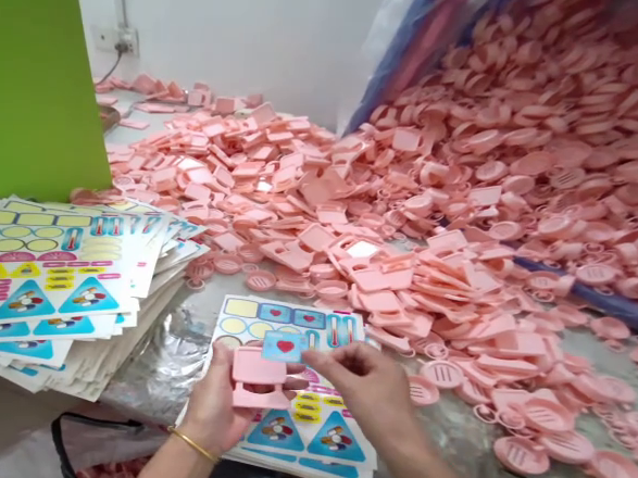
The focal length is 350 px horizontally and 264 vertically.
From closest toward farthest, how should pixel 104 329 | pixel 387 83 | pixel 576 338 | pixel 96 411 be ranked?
pixel 104 329, pixel 96 411, pixel 576 338, pixel 387 83

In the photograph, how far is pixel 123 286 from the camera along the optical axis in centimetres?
34.2

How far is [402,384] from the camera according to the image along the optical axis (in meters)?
0.299

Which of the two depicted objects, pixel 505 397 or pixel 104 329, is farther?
pixel 505 397

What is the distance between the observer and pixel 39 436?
35.5 cm

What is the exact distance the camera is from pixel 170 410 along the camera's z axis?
0.322 metres

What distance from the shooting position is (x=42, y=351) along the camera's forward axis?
0.856 feet

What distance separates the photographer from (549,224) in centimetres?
81.1

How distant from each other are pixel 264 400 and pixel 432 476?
0.485ft

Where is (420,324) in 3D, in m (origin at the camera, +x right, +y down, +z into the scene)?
(0.142, 0.164, 0.533)

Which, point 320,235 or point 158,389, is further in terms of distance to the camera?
point 320,235

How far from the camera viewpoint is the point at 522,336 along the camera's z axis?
55.1 centimetres

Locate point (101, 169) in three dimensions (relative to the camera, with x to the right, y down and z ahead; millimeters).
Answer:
(-404, -182, 623)

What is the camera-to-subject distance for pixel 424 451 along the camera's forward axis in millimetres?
257

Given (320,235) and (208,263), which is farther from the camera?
(320,235)

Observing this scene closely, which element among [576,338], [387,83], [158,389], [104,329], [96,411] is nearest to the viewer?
[104,329]

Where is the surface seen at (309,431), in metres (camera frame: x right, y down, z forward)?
(-0.004, 0.276, 0.344)

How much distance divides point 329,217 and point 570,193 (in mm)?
444

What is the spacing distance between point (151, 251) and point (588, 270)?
2.470 feet

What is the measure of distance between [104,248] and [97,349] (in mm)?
175

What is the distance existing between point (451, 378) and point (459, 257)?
320 millimetres

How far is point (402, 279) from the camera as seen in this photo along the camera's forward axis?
603mm

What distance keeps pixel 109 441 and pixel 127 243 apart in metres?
0.430
